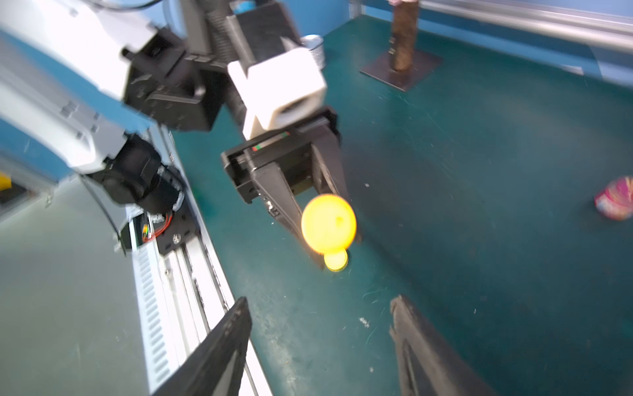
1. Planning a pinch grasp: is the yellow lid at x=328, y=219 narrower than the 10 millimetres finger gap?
no
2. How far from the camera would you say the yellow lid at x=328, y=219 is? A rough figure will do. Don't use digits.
one hundred thirty-five millimetres
